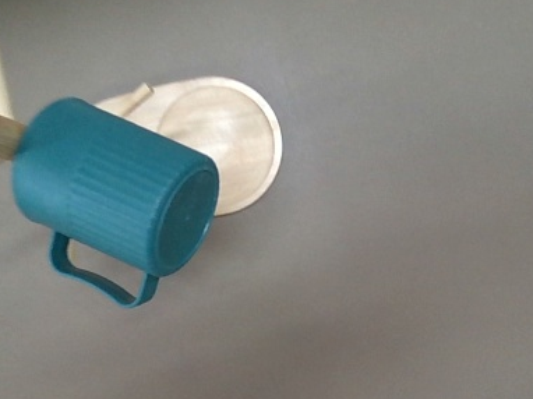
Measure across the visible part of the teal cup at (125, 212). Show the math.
Physical span ~ 12.2 cm
Opposite edges: (12, 161), (198, 246)
Apparent span = sqrt((198 - 12)**2 + (246 - 161)**2) = 205 px
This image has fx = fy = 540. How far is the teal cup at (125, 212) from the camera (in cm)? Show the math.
Distance = focal length * physical span / apparent span = 540 * 12.2 / 205 = 32.1 cm
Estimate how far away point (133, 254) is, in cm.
31.4
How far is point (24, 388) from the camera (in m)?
0.578
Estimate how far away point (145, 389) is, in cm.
58.1
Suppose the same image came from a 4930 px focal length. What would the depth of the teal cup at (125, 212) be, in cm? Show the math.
Distance = focal length * physical span / apparent span = 4930 * 12.2 / 205 = 293.4 cm
